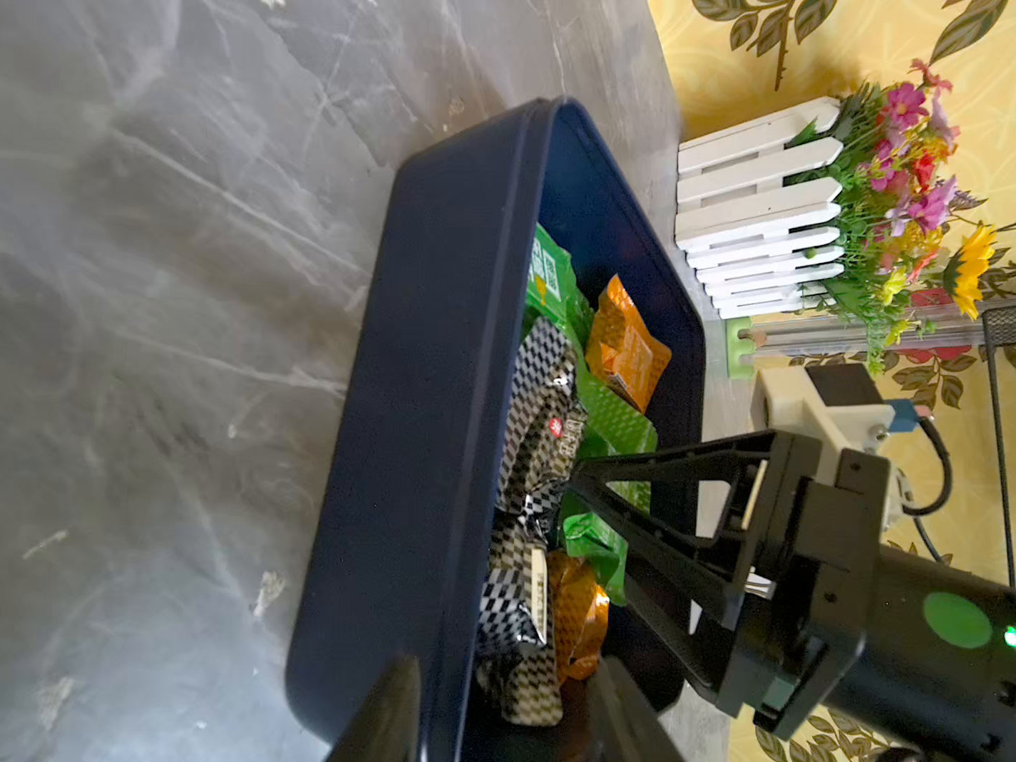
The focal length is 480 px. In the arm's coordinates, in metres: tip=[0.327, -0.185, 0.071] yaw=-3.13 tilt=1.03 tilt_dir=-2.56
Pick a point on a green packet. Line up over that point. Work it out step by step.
Green packet: at (557, 298)
Going straight down, the gripper lands at: (439, 663)
Gap right in the image ≈ 0.096 m
Gap up in the image ≈ 0.097 m
Image right, in the arm's axes = (cos(yaw), sin(yaw)) = (cos(-3.13), sin(-3.13)) = (-1.000, -0.012)
Image up, in the arm's axes = (-sin(yaw), cos(yaw)) = (0.012, -1.000)
Move = gap right × image right + gap up × image up = 0.096 × (-1.000, -0.012) + 0.097 × (0.012, -1.000) = (-0.095, -0.098) m
Target = tip + move = (0.327, -0.185) + (-0.095, -0.098) = (0.232, -0.283) m
Distance to move = √((-0.095)² + (-0.098)²) = 0.136 m
Lined up before moving (within 0.02 m)? 0.136 ≥ 0.02, so no
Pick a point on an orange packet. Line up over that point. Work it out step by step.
Orange packet: at (628, 358)
Going straight down, the gripper lands at: (439, 663)
Gap right in the image ≈ 0.150 m
Gap up in the image ≈ 0.078 m
Image right, in the arm's axes = (cos(yaw), sin(yaw)) = (cos(-3.13), sin(-3.13)) = (-1.000, -0.012)
Image up, in the arm's axes = (-sin(yaw), cos(yaw)) = (0.012, -1.000)
Move = gap right × image right + gap up × image up = 0.150 × (-1.000, -0.012) + 0.078 × (0.012, -1.000) = (-0.149, -0.080) m
Target = tip + move = (0.327, -0.185) + (-0.149, -0.080) = (0.178, -0.265) m
Distance to move = √((-0.149)² + (-0.080)²) = 0.169 m
Lined up before moving (within 0.02 m)? 0.169 ≥ 0.02, so no
